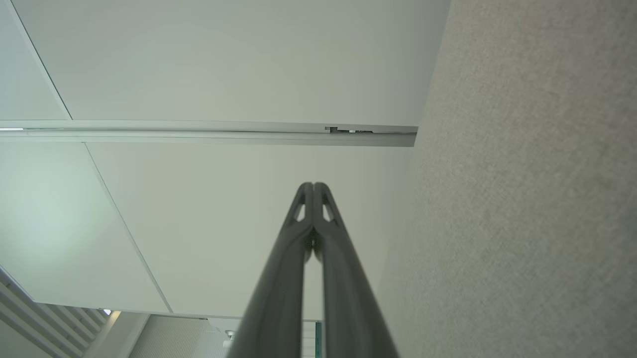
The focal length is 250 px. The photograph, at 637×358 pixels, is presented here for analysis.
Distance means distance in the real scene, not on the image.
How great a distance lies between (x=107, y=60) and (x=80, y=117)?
0.743 ft

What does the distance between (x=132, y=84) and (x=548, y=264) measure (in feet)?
2.86

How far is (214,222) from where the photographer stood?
0.90 meters

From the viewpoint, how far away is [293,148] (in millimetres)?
733

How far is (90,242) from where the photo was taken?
98.3 centimetres

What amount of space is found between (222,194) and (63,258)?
35.44 inches

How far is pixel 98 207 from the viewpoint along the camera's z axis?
2.909 feet

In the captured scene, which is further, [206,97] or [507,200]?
[206,97]

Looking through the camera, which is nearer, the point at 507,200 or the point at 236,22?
the point at 507,200

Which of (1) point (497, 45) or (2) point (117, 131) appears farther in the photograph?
(2) point (117, 131)

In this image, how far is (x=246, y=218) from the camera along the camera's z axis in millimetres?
881

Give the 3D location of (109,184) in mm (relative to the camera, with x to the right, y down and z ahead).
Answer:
(-723, 31, 836)

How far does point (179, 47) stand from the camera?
0.59 m

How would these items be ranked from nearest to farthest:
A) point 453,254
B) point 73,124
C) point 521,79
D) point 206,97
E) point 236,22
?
point 521,79, point 453,254, point 236,22, point 206,97, point 73,124

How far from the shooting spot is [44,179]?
840mm

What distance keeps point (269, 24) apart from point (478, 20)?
467 millimetres

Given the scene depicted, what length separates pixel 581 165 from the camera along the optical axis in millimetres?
127

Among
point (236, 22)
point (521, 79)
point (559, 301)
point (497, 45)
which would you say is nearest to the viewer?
point (559, 301)

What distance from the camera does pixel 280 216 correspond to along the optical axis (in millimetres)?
866

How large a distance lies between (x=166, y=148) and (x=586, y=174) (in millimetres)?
883

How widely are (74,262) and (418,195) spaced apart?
4.821 ft

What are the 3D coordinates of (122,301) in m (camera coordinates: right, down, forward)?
(-0.966, 0.630, 1.176)

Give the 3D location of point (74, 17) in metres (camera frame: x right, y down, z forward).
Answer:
(-0.596, -0.391, 0.564)
